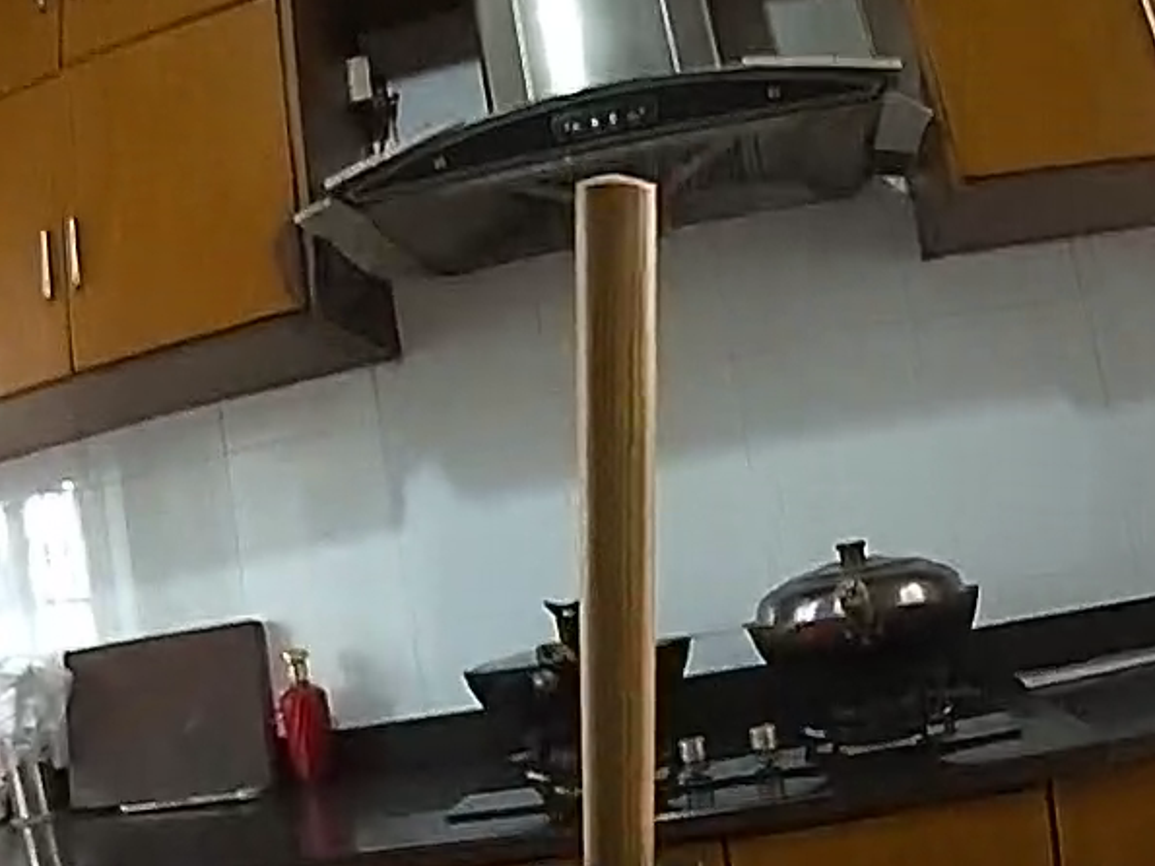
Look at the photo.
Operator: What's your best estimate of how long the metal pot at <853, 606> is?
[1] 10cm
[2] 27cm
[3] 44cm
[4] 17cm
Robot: 2
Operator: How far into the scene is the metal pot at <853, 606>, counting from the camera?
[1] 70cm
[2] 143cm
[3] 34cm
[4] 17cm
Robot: 2
